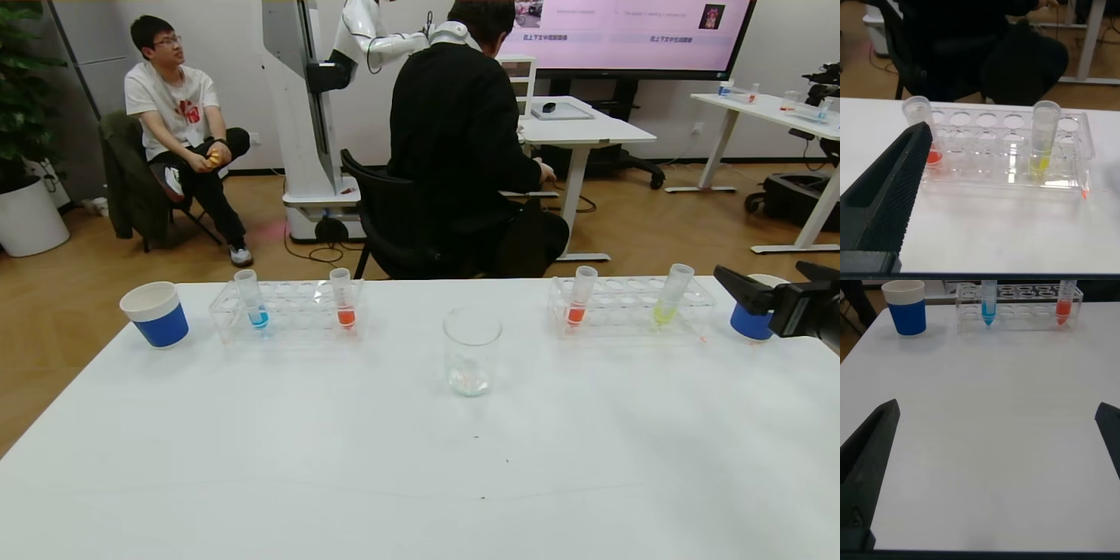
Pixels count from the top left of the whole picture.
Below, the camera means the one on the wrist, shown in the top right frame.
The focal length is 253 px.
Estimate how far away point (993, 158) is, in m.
0.355
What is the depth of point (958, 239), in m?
0.304
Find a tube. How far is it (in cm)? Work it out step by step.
Position in the image: (1044, 144)
Edge pixels: (1031, 141), (1053, 143)
Span in the image = sqrt((1053 - 1031)^2 + (143 - 141)^2) = 22 px
Actual span: about 2.6 cm
Depth = focal length * actual span / span in the image = 253 * 2.6 / 22 = 29.9 cm
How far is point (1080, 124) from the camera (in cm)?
34.6
